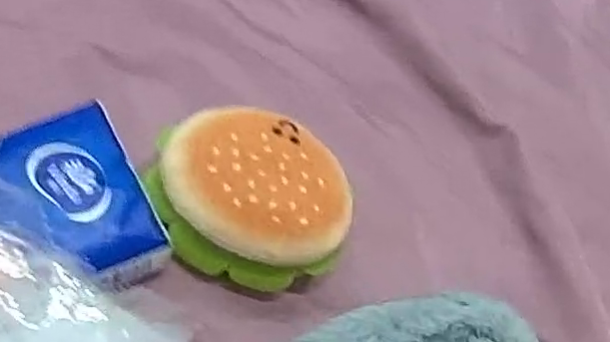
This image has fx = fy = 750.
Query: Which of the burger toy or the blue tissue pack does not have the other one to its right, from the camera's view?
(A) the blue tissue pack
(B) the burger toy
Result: (B) the burger toy
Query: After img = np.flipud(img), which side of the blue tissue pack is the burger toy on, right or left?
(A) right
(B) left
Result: (A) right
